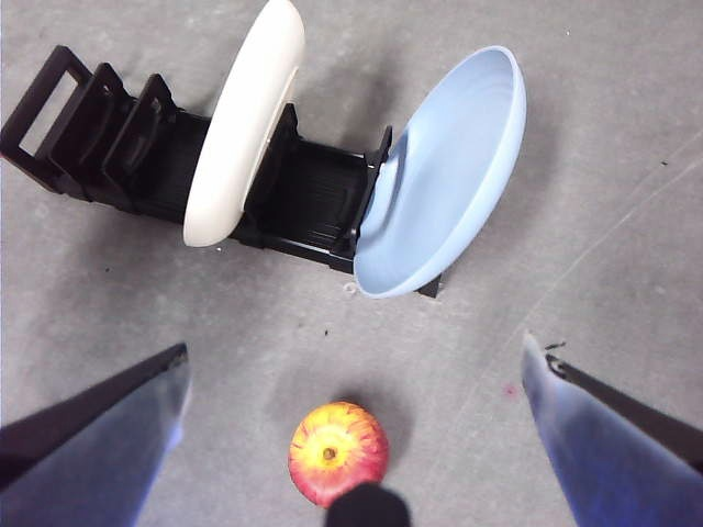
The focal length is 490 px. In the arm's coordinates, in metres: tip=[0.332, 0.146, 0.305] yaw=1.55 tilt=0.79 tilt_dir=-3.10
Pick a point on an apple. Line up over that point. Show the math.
Apple: pixel (338, 453)
Spot straight below the gripper: (376, 441)
Error right in the picture ≈ -0.025 m
Error up in the picture ≈ -0.013 m
Picture right, in the arm's axes = (cos(yaw), sin(yaw)) = (cos(1.55), sin(1.55)) = (0.021, 1.000)
Picture up, in the arm's axes = (-sin(yaw), cos(yaw)) = (-1.000, 0.021)
Move = error right × picture right + error up × picture up = -0.025 × (0.021, 1.000) + (-0.013) × (-1.000, 0.021) = (0.012, -0.025) m
Goal = tip + move = (0.332, 0.146) + (0.012, -0.025) = (0.344, 0.121) m
Length of the move = √(0.012² + (-0.025)²) = 0.028 m
Already lined up (within 0.02 m)? 0.028 ≥ 0.02, so no
